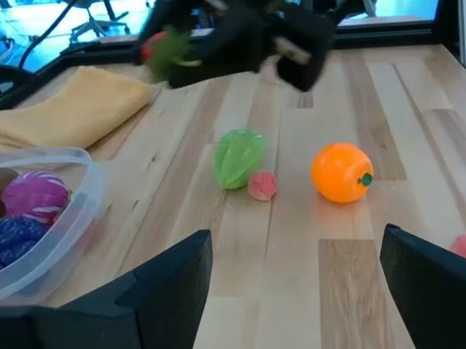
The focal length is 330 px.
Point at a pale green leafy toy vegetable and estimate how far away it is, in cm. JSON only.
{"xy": [242, 143], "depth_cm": 33.8}
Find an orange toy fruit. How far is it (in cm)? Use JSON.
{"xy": [343, 167], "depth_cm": 28.7}
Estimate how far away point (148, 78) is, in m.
0.599
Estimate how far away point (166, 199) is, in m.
0.342
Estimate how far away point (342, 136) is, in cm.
40.1
